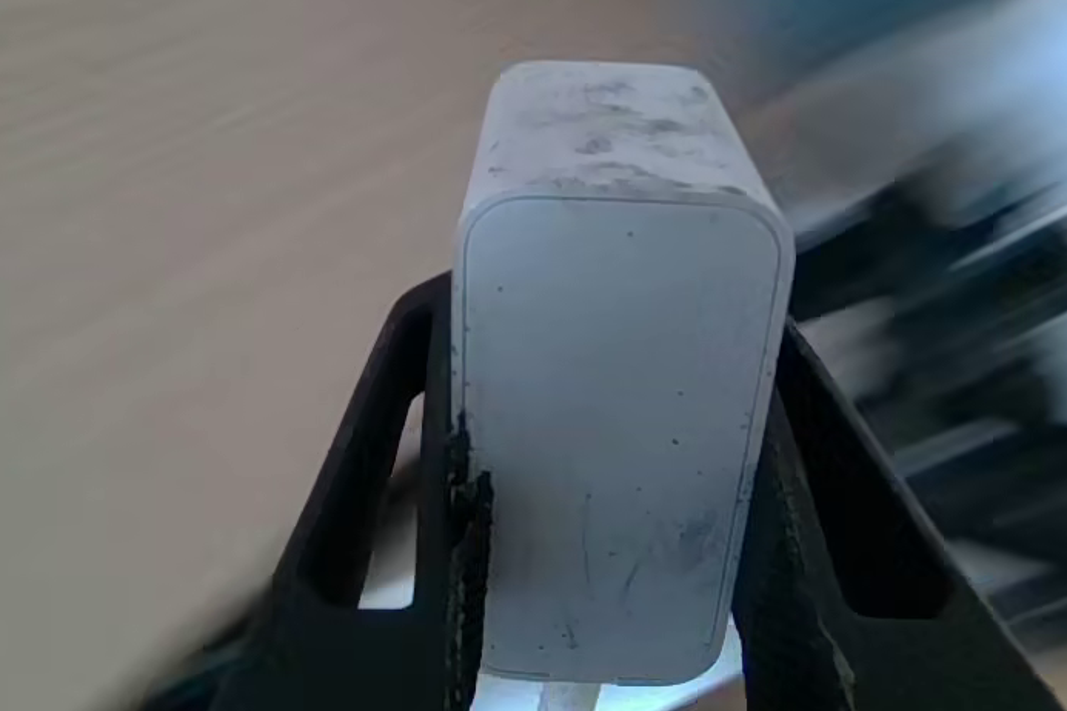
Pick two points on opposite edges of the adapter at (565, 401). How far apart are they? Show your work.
Actual size ≈ 2.9 cm
Edge pixels: (453, 397), (767, 409)
Size in pixels = √((767 − 453)² + (409 − 397)²) = 314 px
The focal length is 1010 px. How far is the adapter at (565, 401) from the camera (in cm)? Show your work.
Depth = focal length × actual size ÷ size in pixels = 1010 × 2.9 ÷ 314 = 9.3 cm
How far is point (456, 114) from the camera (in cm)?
61.5
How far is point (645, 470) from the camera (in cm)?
9.5
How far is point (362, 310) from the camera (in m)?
0.524
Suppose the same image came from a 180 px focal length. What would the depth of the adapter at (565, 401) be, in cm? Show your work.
Depth = focal length × actual size ÷ size in pixels = 180 × 2.9 ÷ 314 = 1.7 cm
